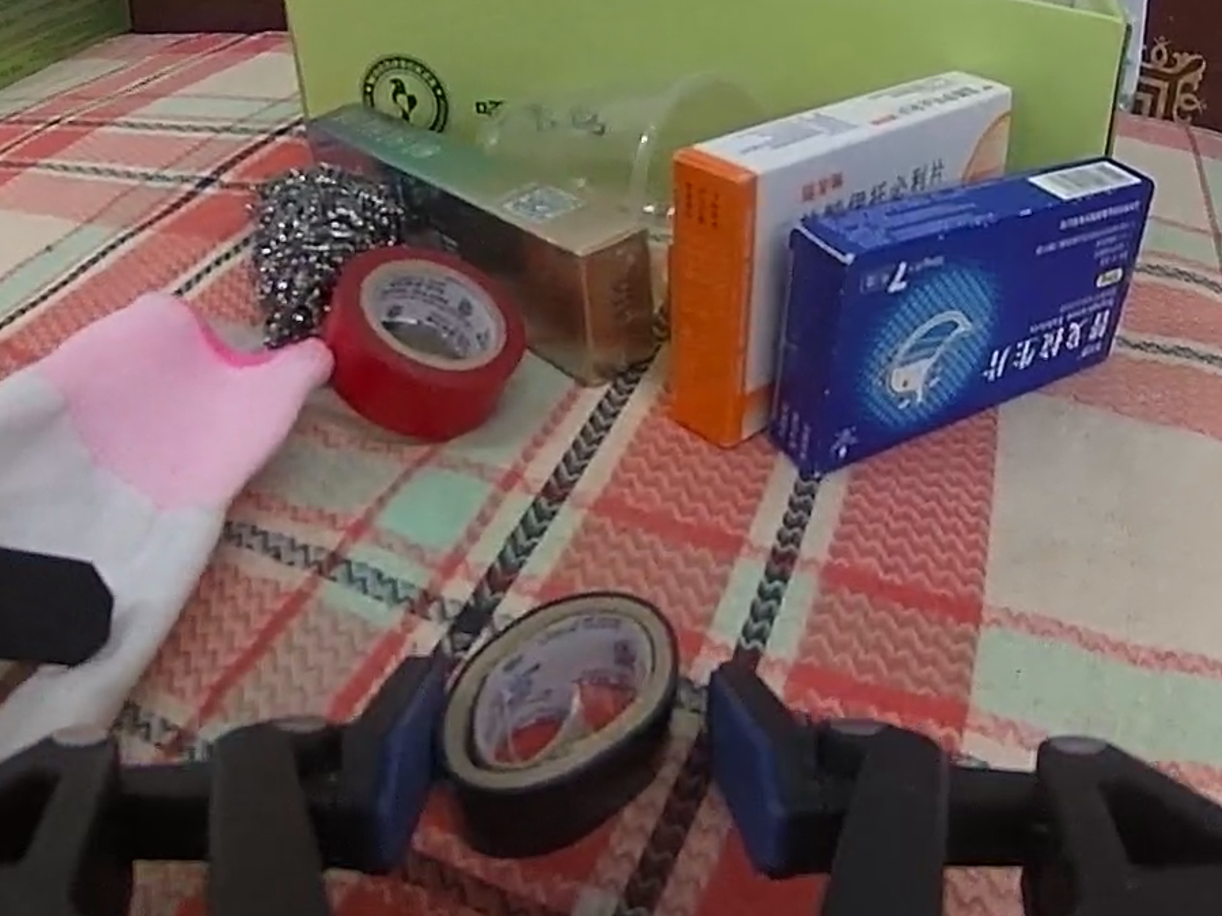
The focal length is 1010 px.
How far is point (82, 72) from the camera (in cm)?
54.9
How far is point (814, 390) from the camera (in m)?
0.21
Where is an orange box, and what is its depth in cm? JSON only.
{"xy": [927, 133], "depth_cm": 22.6}
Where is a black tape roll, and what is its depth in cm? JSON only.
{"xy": [557, 710], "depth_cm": 14.1}
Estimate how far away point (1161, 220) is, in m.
0.32
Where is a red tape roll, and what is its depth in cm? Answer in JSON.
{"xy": [422, 336], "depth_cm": 22.9}
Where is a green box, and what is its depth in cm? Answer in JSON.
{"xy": [430, 11], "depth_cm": 30.9}
